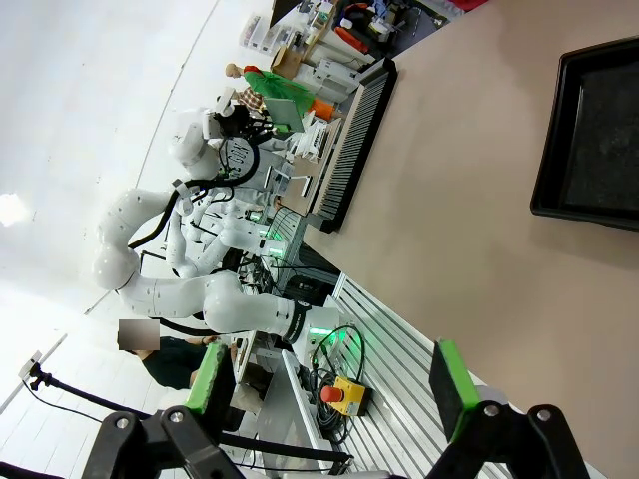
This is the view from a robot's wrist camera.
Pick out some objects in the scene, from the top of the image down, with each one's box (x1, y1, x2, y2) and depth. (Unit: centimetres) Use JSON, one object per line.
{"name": "clear plastic container", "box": [240, 14, 262, 47], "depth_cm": 449.3}
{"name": "clear plastic container", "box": [260, 25, 282, 54], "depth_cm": 465.0}
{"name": "black plastic tray", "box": [530, 38, 639, 231], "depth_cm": 25.8}
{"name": "cardboard box", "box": [271, 46, 304, 80], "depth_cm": 452.0}
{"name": "yellow emergency stop box", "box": [327, 376, 372, 416], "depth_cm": 75.5}

